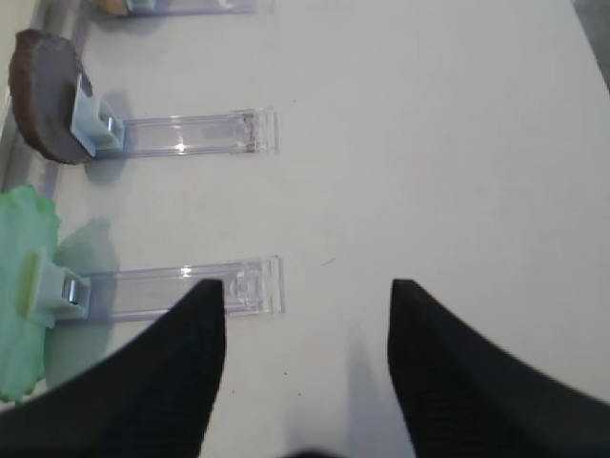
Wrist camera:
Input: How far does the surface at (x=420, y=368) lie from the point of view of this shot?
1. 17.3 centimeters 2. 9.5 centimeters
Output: 2. 9.5 centimeters
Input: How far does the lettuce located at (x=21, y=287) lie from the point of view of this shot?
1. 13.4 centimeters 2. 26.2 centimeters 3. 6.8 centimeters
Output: 2. 26.2 centimeters
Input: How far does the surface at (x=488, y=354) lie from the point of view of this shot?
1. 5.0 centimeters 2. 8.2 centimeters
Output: 2. 8.2 centimeters
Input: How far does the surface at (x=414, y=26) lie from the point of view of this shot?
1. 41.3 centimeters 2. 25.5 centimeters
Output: 1. 41.3 centimeters
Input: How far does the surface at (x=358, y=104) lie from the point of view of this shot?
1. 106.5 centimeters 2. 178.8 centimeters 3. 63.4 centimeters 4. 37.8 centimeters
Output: 4. 37.8 centimeters
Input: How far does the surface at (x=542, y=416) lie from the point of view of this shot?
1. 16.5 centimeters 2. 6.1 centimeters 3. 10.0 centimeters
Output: 2. 6.1 centimeters
